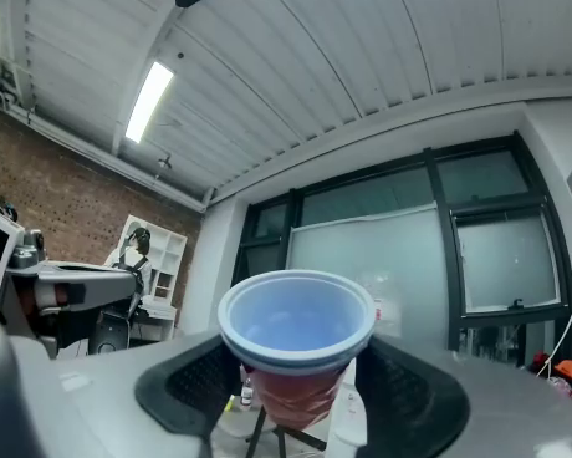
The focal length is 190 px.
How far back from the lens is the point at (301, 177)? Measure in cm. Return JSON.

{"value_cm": 229.7}

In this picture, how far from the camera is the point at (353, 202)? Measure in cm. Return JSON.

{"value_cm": 201.3}

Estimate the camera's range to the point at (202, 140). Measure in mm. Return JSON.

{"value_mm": 2251}

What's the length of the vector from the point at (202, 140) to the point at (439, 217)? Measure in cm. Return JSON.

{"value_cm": 274.5}

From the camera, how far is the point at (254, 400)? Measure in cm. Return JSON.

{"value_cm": 87.9}

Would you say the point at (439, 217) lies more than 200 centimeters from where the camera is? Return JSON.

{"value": false}

